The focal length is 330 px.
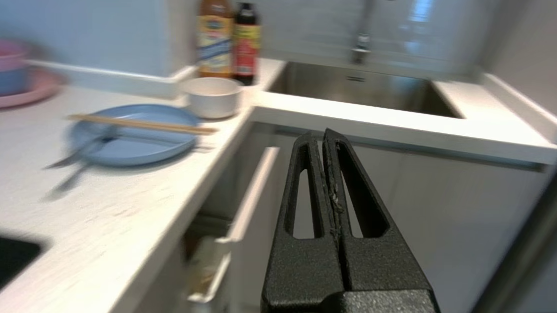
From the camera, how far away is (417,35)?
110.7cm

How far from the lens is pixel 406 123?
2.302 ft

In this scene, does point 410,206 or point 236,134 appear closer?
point 236,134

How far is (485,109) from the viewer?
819mm

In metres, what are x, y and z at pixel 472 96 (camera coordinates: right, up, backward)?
(0.550, 0.170, -0.902)

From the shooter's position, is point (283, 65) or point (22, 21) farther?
point (283, 65)

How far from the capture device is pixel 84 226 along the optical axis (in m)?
0.366

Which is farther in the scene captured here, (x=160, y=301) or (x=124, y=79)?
(x=124, y=79)

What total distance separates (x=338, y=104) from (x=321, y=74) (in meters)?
0.404

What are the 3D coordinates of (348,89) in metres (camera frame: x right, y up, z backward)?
(0.244, 0.237, -1.146)

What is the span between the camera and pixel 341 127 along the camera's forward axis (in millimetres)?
709

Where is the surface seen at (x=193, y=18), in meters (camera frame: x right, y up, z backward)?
(-0.195, 0.315, -0.754)

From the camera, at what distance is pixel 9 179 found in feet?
1.406

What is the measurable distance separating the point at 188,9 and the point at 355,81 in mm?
617

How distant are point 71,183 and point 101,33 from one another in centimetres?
38.9

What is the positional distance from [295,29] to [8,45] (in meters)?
0.816

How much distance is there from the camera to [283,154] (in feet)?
2.575

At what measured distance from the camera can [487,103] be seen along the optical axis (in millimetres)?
860

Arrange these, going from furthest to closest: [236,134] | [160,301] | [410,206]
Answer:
1. [410,206]
2. [236,134]
3. [160,301]

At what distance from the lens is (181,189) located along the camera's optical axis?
44.2cm

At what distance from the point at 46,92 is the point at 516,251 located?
45.04 inches

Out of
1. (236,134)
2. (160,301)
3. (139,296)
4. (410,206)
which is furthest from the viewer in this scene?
(410,206)

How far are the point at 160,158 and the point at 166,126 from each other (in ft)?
0.233
